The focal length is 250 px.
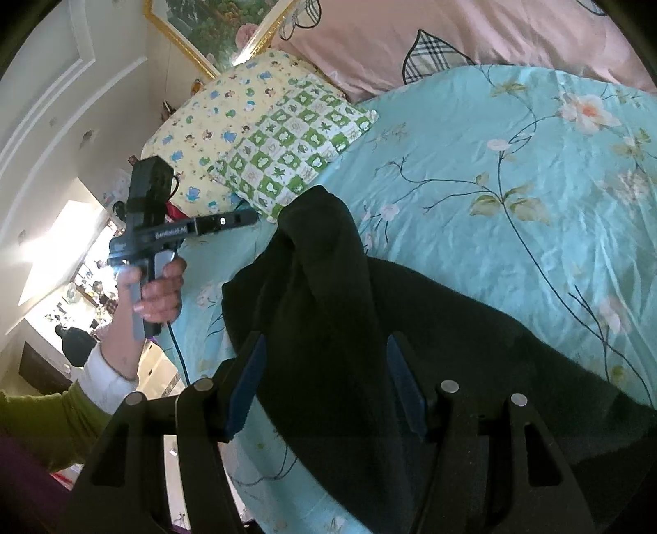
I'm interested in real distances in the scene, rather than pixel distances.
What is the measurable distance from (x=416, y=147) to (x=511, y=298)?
10.79 inches

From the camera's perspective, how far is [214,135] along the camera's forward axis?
506 millimetres

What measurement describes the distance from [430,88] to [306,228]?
1.242 feet

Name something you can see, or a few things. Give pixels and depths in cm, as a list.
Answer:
- yellow cartoon pillow (217,119): 50.2 cm
- turquoise floral bedspread (513,173): 19.4 cm

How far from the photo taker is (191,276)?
511 mm

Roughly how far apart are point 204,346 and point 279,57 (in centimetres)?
72.0

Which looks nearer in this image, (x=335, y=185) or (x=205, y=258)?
(x=335, y=185)

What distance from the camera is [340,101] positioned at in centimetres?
47.4

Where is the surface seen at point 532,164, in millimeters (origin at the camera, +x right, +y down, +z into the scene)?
(216, -112, 182)

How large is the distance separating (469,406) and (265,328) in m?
0.240

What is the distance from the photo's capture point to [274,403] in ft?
0.652

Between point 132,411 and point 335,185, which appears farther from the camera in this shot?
point 335,185

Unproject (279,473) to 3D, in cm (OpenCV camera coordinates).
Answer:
(-3.9, 16.8, 15.8)

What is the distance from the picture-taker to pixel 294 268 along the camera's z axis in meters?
0.309

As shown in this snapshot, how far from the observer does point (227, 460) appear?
0.613 feet

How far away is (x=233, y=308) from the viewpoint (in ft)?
1.048

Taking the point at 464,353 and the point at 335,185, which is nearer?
the point at 464,353

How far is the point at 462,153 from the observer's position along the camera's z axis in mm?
257
